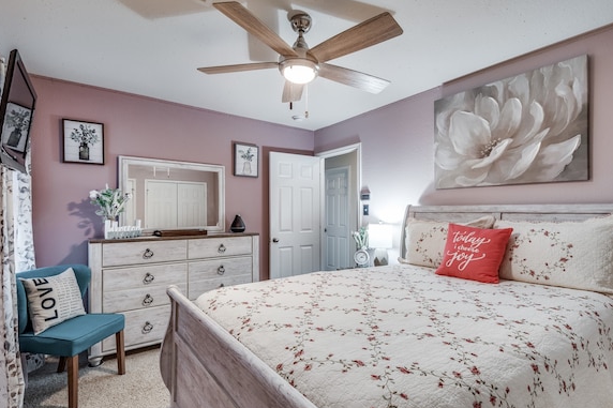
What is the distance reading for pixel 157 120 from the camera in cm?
344

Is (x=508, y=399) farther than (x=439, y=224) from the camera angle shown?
No

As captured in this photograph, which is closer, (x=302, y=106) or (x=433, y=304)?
(x=433, y=304)

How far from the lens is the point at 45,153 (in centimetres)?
285

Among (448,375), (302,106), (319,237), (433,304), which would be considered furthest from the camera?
(319,237)

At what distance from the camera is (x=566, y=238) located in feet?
6.54

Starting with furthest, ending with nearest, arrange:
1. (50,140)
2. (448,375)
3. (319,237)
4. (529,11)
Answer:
(319,237) > (50,140) > (529,11) > (448,375)

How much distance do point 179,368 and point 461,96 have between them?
3040mm

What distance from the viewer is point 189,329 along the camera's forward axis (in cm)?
156

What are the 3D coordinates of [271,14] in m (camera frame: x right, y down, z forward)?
(-0.21, -1.17, 1.98)

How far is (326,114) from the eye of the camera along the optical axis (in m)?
3.96

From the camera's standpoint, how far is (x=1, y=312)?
177 centimetres

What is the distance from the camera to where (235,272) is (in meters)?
3.39

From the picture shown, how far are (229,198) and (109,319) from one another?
1889 mm

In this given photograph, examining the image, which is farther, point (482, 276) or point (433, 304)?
point (482, 276)

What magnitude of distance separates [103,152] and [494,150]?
3.59 meters

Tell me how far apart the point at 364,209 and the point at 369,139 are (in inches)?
33.3

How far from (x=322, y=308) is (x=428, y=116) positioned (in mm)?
2497

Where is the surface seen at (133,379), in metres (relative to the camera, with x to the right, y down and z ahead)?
(-1.32, 1.34, 2.38)

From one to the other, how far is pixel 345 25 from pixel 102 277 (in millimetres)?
2731

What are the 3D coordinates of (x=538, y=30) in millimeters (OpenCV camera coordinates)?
(1552, -1160, 2179)

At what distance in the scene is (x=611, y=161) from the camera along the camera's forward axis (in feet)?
7.00

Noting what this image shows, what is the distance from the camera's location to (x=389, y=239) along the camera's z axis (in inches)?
131
